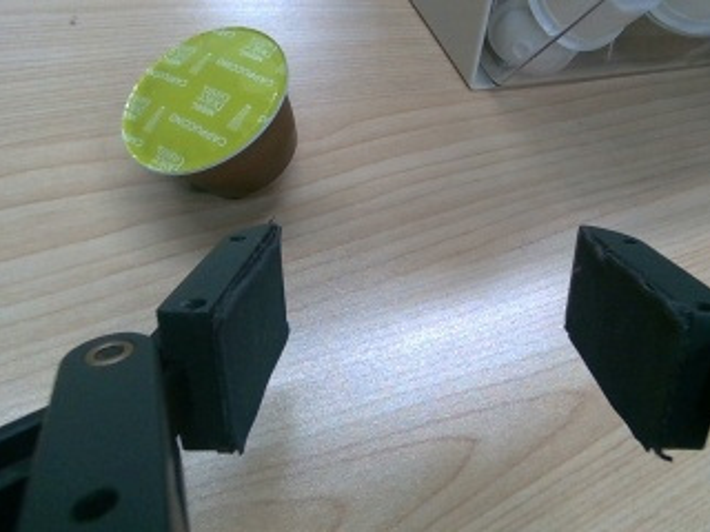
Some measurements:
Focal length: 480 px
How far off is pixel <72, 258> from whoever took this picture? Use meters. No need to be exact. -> 0.15
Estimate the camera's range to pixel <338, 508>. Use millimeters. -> 120
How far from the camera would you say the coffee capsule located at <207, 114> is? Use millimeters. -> 138
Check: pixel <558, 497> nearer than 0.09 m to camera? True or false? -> false
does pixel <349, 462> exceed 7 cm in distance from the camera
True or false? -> true
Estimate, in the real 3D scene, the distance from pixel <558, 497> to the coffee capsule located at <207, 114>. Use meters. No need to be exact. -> 0.14
